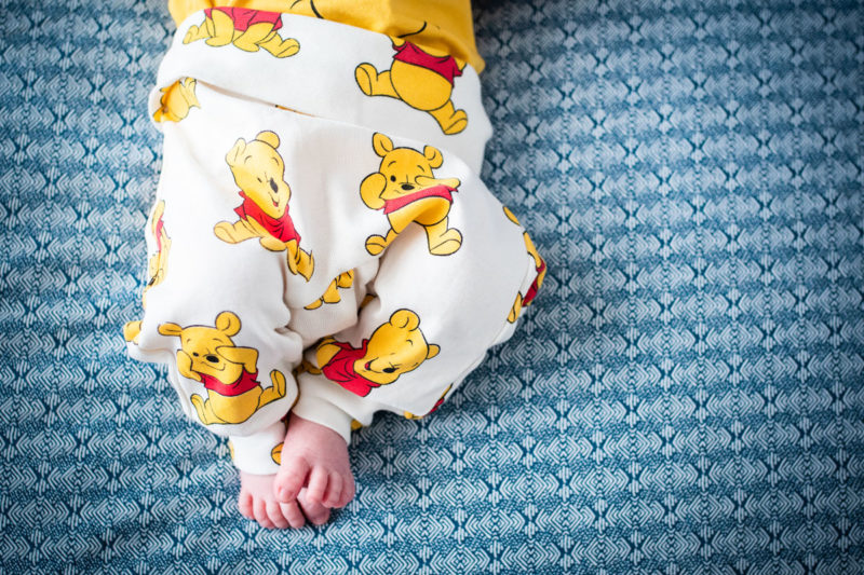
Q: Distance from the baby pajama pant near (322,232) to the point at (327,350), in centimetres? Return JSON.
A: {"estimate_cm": 7.4}
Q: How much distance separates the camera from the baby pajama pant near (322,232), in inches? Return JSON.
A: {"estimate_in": 24.5}
